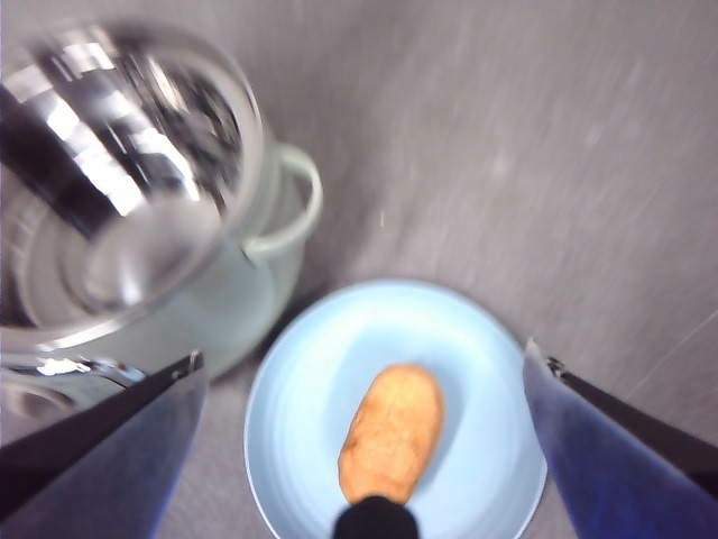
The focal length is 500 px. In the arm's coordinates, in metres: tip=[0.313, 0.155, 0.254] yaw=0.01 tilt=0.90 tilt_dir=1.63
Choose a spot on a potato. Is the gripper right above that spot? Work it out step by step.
Potato: pixel (393, 431)
Spot straight below the gripper: (384, 473)
Gap right in the image ≈ 0.005 m
Gap up in the image ≈ 0.021 m
Image right, in the arm's axes = (cos(yaw), sin(yaw)) = (cos(0.01), sin(0.01)) = (1.000, 0.010)
Image up, in the arm's axes = (-sin(yaw), cos(yaw)) = (-0.010, 1.000)
Move = gap right × image right + gap up × image up = 0.005 × (1.000, 0.010) + 0.021 × (-0.010, 1.000) = (0.005, 0.021) m
Target = tip + move = (0.313, 0.155) + (0.005, 0.021) = (0.318, 0.176) m
Distance to move = √(0.005² + 0.021²) = 0.022 m
Lined up (within 0.02 m)? 0.022 ≥ 0.02, so no
